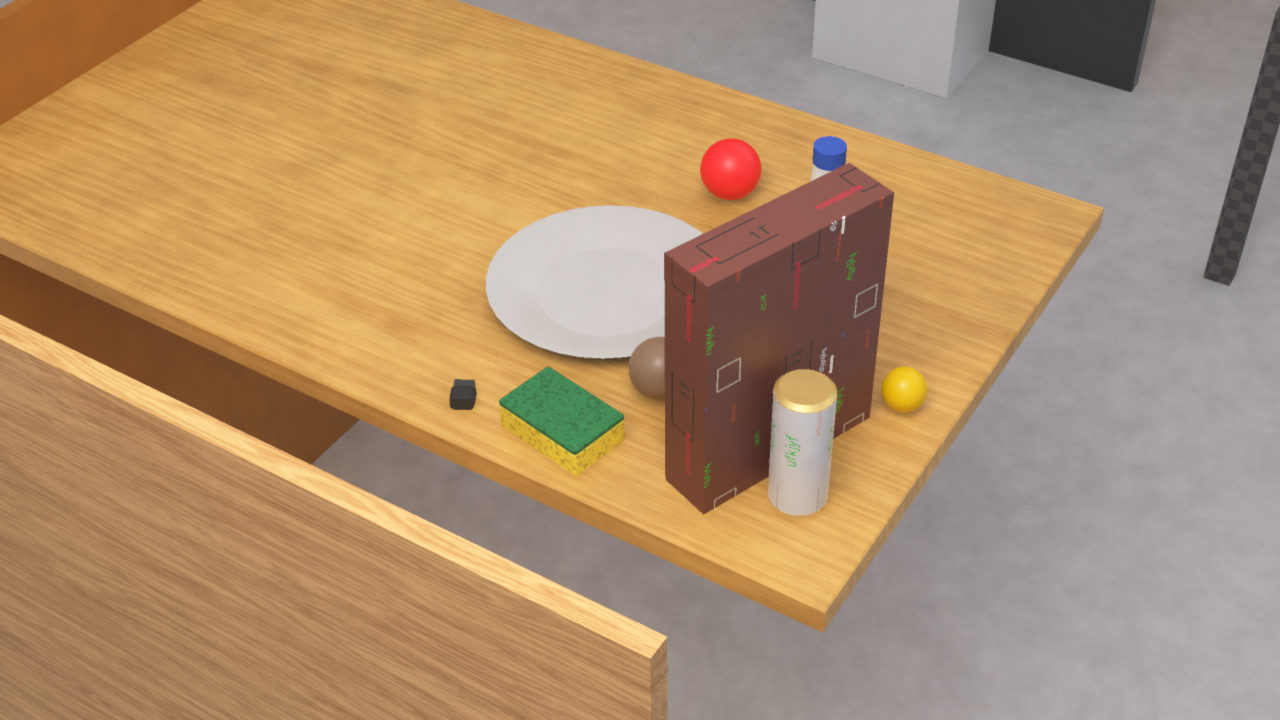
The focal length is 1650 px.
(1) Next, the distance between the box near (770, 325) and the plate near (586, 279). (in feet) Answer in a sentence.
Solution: It's about 1.2ft.
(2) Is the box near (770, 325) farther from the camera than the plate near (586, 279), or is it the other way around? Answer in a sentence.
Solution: The plate is more distant.
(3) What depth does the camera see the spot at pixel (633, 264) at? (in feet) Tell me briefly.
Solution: Around 5.6ft.
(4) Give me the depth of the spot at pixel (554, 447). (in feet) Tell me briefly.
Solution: Estimated at 4.9ft.
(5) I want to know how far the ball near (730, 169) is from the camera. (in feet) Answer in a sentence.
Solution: Its depth is about 5.8ft.
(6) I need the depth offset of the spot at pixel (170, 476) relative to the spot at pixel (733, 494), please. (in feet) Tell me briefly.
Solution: Approximately -0.8ft.
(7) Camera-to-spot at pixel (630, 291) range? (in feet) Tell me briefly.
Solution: 5.5ft.
